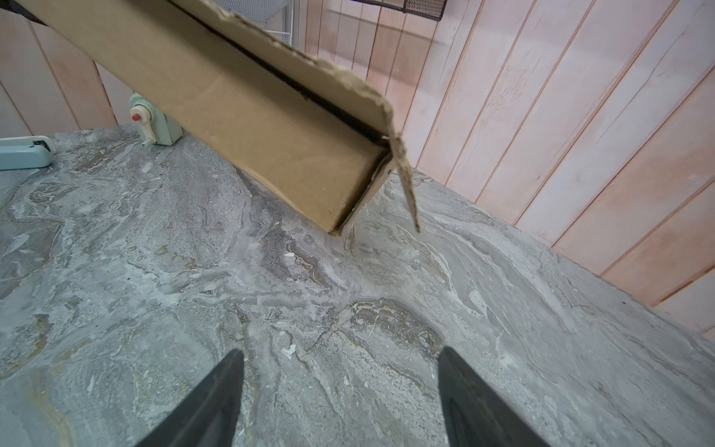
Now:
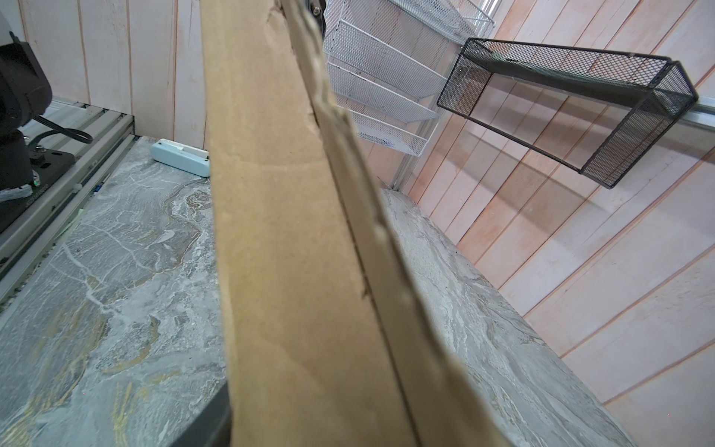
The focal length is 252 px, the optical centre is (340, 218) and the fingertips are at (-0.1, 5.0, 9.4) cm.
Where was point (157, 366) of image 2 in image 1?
[62, 347]
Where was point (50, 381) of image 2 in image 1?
out of view
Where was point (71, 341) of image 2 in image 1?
out of view
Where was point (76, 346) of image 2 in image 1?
out of view
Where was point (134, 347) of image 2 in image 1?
[27, 345]
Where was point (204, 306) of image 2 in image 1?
[95, 282]
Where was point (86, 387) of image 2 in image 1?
out of view
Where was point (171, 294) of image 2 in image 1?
[51, 288]
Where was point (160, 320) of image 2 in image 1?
[48, 314]
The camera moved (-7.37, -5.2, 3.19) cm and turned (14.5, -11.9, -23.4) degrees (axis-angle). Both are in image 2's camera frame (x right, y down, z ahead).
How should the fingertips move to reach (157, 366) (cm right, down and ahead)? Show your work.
Same point in image 1: (62, 347)
Lens distortion: small
With the camera's turn undone = (62, 347) rotated by (-14.5, 11.9, 23.4) degrees = (103, 293)
Shift in y = 293 − 366 = -73 px
Pixels from centre = 293 − 218 = 75 px
Depth = (focal length × move down − pixels from centre × move ahead) ÷ shift = (252 × (-5.2) − 75 × 3.19) ÷ (-73) = (-1310.4 − 239.25) ÷ (-73) = -1549.65 ÷ (-73) = 21.2 cm
Right of the camera ≈ -15.4 cm
Down from the camera ≈ 11.7 cm
Offset = (right, down, depth) − fingertips = (-15.4, 11.7, 21.2) − (-0.1, 5.0, 9.4) = (-15.3, 6.7, 11.8) cm
Would the fingertips close on that exact spot? no
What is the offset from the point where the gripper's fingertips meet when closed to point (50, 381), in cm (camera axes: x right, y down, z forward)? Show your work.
Same point in image 1: out of view, so can't triangulate
Depth by eye ≈ 18.6 cm
Right of the camera ≈ -21.5 cm
Down from the camera ≈ 11.4 cm
Offset = (right, down, depth) − fingertips = (-21.5, 11.4, 18.6) − (-0.1, 5.0, 9.4) = (-21.4, 6.4, 9.2) cm
Would the fingertips close on that exact spot? no
